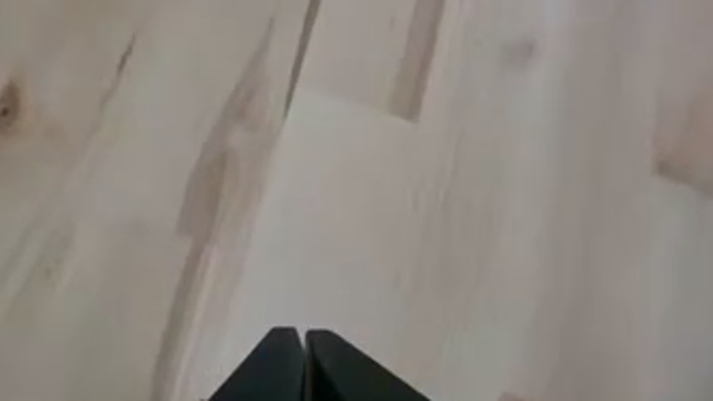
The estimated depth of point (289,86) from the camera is 232 millimeters.
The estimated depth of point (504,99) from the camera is 257 millimeters.
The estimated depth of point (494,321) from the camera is 225 millimeters.
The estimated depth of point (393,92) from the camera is 243 millimeters.
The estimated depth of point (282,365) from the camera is 88 millimeters.
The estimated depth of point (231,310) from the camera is 200 millimeters.
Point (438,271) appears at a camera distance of 225 millimeters.
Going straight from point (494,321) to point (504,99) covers 80 millimeters.
